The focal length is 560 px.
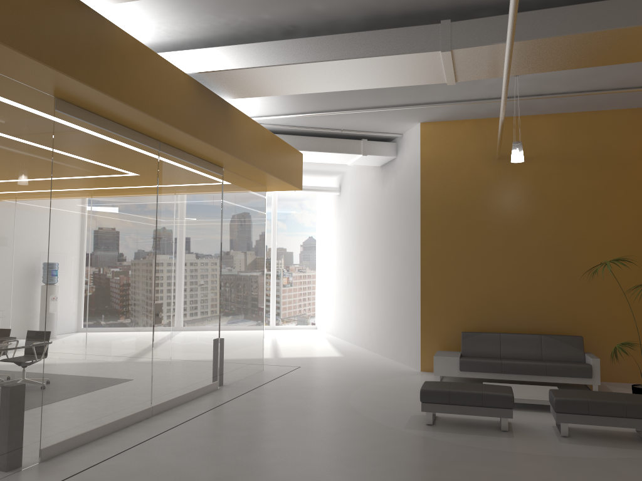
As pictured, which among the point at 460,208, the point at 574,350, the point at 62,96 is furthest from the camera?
the point at 460,208

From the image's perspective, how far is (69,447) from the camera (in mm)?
5245

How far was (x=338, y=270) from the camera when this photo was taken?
1540cm

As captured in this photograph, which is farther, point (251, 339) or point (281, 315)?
point (281, 315)

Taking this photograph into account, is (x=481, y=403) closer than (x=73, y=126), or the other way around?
(x=73, y=126)

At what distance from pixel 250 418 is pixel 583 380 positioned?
499 cm

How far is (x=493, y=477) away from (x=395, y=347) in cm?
643

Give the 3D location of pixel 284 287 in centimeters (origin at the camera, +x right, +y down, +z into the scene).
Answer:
(-114, 149, 1756)

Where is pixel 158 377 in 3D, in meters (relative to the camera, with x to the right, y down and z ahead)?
(-1.95, 1.66, 6.70)

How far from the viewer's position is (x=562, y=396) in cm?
591

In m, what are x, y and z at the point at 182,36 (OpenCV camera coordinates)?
(-1.64, -2.43, 6.60)

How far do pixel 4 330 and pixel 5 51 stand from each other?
2.19 meters

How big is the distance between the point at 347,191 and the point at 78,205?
389 inches

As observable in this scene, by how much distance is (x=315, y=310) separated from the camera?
1775cm

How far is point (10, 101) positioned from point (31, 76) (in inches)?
11.1

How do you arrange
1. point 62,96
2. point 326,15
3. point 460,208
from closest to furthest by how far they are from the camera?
point 62,96 < point 326,15 < point 460,208

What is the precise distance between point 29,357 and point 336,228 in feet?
37.2

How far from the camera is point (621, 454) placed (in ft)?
17.4

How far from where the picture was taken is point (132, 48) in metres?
5.42

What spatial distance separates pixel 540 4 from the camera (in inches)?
226

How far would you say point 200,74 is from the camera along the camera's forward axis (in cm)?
659

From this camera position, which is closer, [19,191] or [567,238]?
[19,191]

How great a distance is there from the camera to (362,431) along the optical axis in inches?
235
